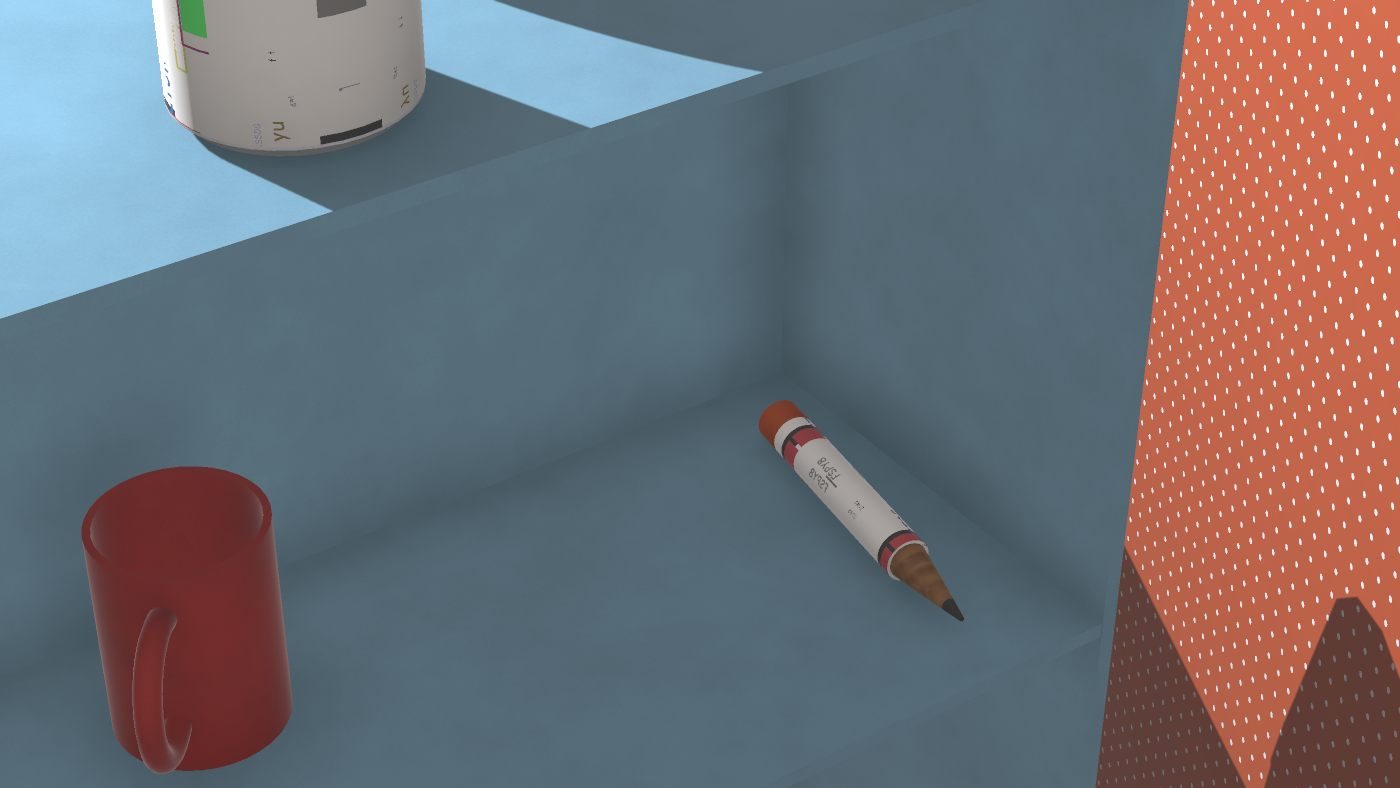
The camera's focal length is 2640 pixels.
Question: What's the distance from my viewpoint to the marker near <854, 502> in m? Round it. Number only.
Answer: 1.04

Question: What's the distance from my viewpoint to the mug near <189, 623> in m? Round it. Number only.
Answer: 0.90

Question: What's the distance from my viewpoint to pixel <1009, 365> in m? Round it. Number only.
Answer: 1.01

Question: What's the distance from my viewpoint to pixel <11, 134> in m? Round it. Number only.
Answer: 0.74

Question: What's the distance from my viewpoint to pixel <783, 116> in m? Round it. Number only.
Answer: 1.08

